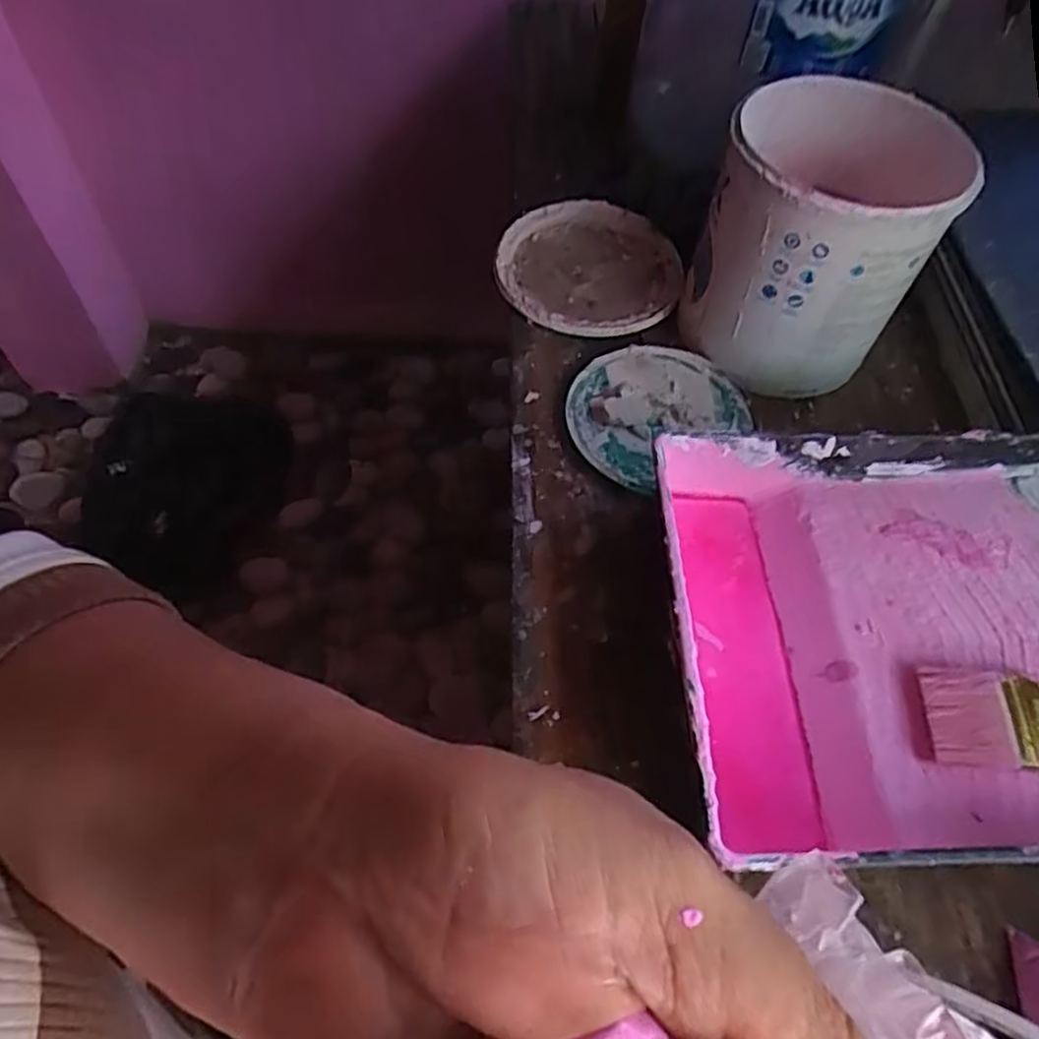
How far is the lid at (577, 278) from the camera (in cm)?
70.0
